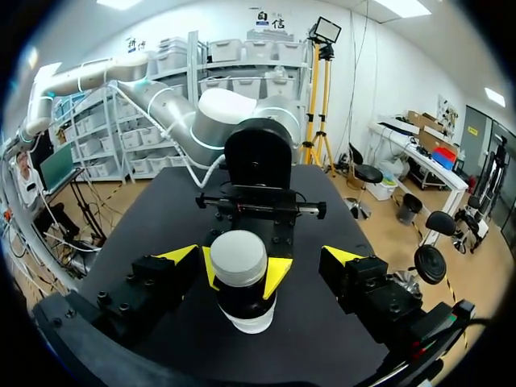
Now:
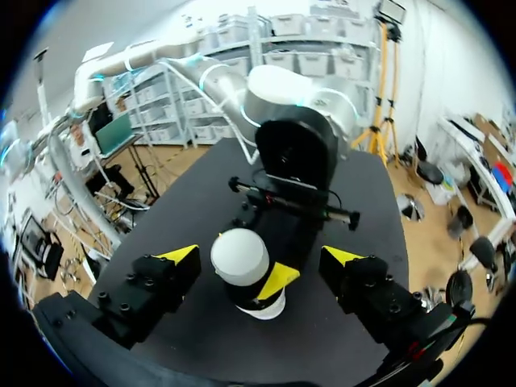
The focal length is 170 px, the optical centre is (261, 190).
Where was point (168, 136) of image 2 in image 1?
[106, 172]
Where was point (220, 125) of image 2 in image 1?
[156, 157]
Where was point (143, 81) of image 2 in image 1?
[82, 110]
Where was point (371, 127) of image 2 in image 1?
[304, 143]
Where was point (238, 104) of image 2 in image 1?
[186, 127]
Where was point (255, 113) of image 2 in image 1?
[205, 134]
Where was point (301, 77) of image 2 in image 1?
[245, 98]
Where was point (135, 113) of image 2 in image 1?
[75, 146]
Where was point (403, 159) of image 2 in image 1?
[339, 167]
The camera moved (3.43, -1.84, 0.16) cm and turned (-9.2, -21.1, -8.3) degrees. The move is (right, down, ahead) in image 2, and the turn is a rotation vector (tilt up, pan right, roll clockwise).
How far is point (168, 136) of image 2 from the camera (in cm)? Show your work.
Same point in image 1: (106, 172)
Lens distortion: too large to triangulate
Depth ≈ 246.5 cm
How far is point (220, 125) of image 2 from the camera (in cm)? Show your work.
Same point in image 1: (156, 157)
Lens distortion: too large to triangulate
Depth ≈ 198.0 cm
